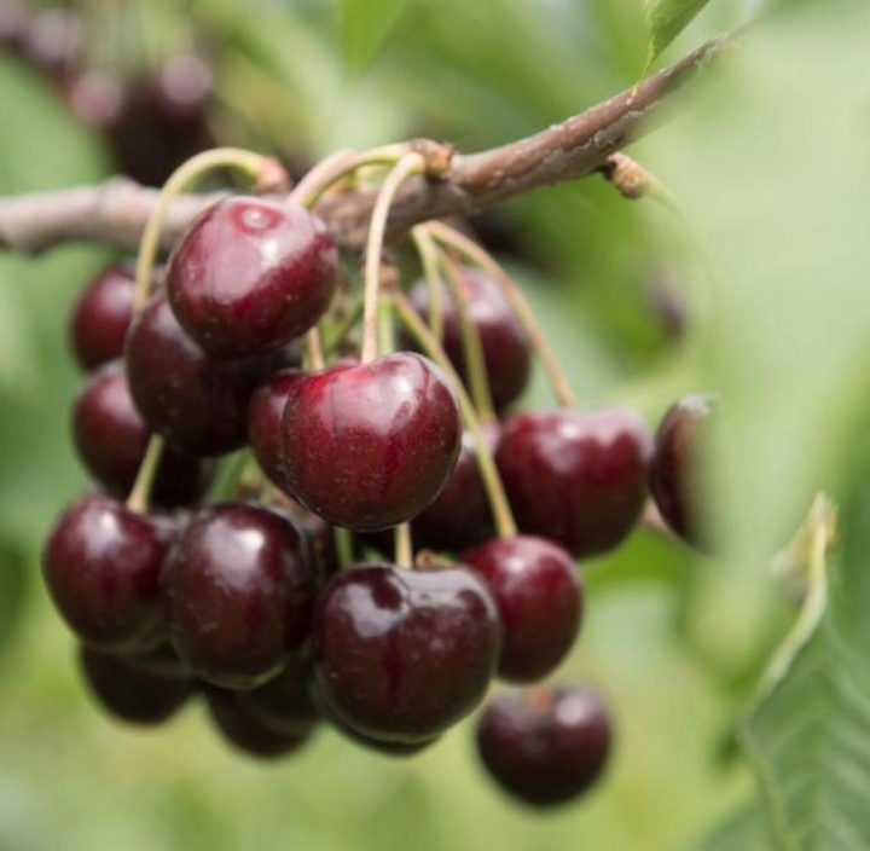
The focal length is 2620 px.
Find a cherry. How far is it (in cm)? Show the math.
Pixel: (404, 650)
Edges: (317, 675), (498, 624)
Size in the image = sqrt((498 - 317)**2 + (675 - 624)**2) = 188 px
True size ~ 2.6 cm
Depth = focal length * true size / size in the image = 2620 * 2.6 / 188 = 36.2 cm
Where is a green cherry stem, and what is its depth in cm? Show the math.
Pixel: (467, 412)
Edges: (396, 291), (515, 533)
Size in the image = sqrt((515 - 396)**2 + (533 - 291)**2) = 270 px
True size ~ 4.0 cm
Depth = focal length * true size / size in the image = 2620 * 4.0 / 270 = 38.8 cm
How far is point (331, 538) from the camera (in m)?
0.38
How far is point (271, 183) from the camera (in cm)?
39.4
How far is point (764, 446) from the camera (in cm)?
24.1
